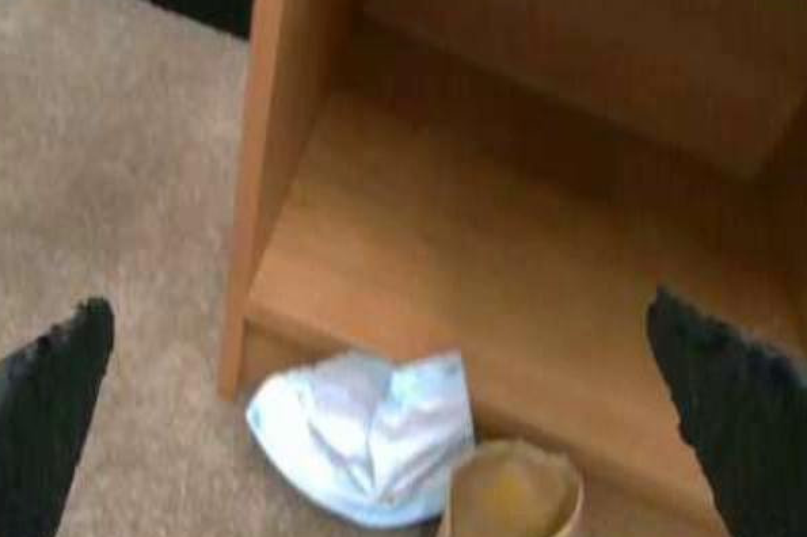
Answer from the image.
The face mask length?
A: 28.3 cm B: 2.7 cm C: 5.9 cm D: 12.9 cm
D
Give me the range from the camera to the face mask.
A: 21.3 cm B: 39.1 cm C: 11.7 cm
B
